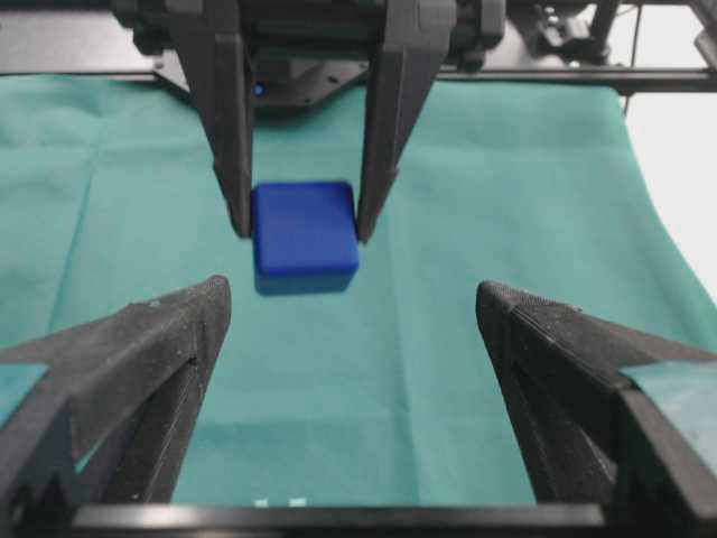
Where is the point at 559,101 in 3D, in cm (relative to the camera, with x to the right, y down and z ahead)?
(20.1, -15.3, 66.8)

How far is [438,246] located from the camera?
0.553 meters

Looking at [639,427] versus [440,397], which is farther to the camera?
[440,397]

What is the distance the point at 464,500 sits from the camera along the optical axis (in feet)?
1.403

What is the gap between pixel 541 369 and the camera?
4.99 inches

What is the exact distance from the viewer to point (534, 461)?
132 mm

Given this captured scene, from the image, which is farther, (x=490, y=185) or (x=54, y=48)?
(x=54, y=48)

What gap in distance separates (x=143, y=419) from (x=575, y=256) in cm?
47.5

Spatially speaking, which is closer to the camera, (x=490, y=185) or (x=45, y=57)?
(x=490, y=185)

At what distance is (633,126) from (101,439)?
2.155 feet

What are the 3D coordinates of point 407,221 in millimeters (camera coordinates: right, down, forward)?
(49, -34, 568)

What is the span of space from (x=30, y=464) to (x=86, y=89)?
61.7cm

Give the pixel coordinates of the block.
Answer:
[304, 231]

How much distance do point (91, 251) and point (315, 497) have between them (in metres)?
0.251

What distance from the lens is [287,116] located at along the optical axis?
0.637 metres

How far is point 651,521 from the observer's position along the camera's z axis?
9.0 cm

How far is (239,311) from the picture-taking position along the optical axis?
0.507 meters

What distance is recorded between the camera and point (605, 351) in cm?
11.0
